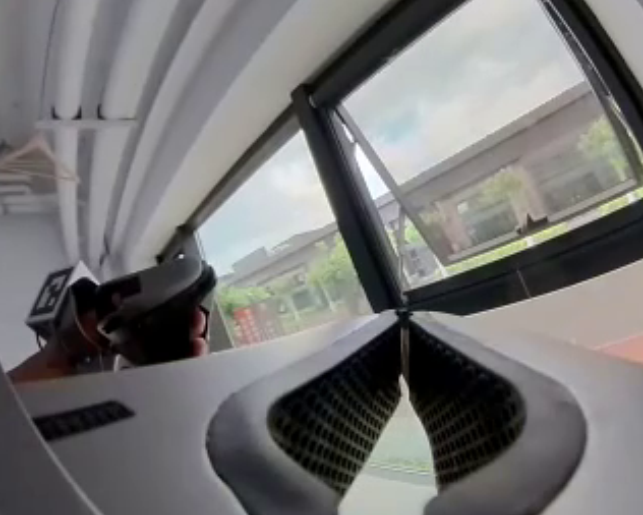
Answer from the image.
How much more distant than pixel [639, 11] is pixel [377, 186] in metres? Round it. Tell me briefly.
It's 0.81 m deeper.
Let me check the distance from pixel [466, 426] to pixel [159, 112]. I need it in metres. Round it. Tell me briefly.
1.37 m or so.
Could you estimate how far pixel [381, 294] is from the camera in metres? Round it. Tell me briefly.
About 0.97 m from the camera.
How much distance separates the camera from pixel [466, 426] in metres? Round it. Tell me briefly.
The camera is 0.08 m from pixel [466, 426].
